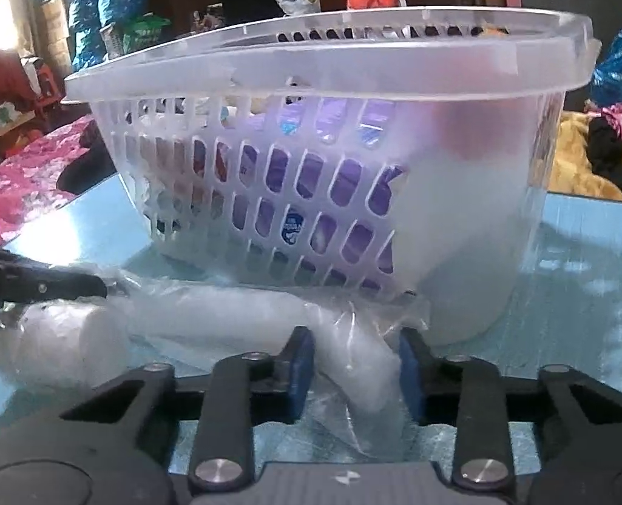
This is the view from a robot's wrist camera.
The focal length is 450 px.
The camera sees the translucent slotted basket @ column 337, row 141 at a depth of 14.7 centimetres.
The spot at column 89, row 142 appears at a camera distance of 157.8 centimetres.
In terms of distance to the camera, between the spot at column 426, row 90 and the spot at column 253, row 106 the larger belongs to the spot at column 253, row 106.
Looking through the camera, the white cups @ column 367, row 371 are about 13.2 centimetres away.
Checking the spot at column 486, row 23 against the spot at column 292, row 130, the farther from the camera turns out to be the spot at column 486, row 23.
The photo places the spot at column 298, row 221 at a depth of 18.5 centimetres.
From the look of it, the spot at column 133, row 10 is 261.3 centimetres from the camera.
